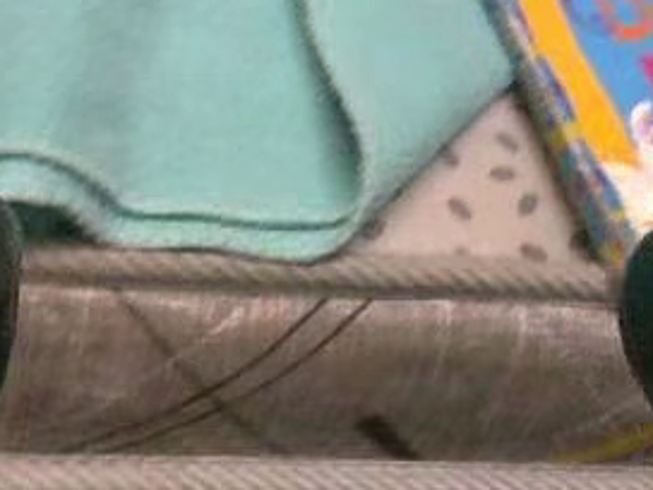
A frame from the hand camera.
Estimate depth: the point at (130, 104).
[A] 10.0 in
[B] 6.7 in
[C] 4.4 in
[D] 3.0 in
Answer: A
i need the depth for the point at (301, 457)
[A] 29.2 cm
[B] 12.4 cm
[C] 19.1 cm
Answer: A
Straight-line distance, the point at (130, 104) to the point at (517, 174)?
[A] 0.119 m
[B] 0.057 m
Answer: A
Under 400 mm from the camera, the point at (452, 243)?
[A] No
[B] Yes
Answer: B
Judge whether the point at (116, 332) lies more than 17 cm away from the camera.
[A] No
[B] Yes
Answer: B
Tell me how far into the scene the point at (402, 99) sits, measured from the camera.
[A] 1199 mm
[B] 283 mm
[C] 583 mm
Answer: B
